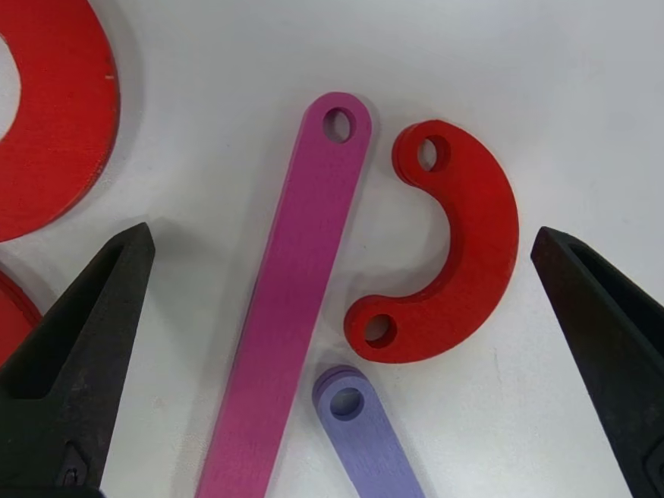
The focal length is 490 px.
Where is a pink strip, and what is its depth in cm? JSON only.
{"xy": [325, 161], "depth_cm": 12.9}
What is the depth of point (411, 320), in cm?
14.0
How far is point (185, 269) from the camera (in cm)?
13.1
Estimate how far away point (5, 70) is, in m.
0.11
